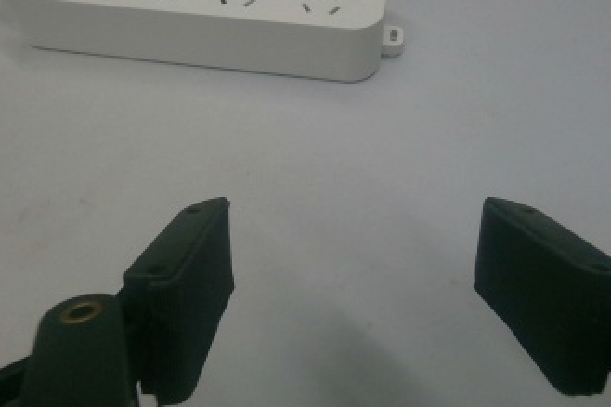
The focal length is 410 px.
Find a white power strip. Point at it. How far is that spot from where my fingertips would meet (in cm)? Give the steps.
Where the fingertips would meet: at (341, 222), depth ≈ 11.2 cm
White power strip: at (294, 26), depth ≈ 19.0 cm
Forward = object depth - fingertip depth = 19.0 - 11.2 = 7.8 cm
Right of the fingertips ≈ -1.6 cm
Down from the fingertips ≈ -8.8 cm
Straight-line distance = √(forward² + right² + down²) = √(7.8² + (-1.6)² + (-8.8)²) = 11.9 cm
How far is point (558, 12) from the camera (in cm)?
25.3
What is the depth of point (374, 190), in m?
0.173
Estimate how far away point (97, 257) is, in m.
0.154
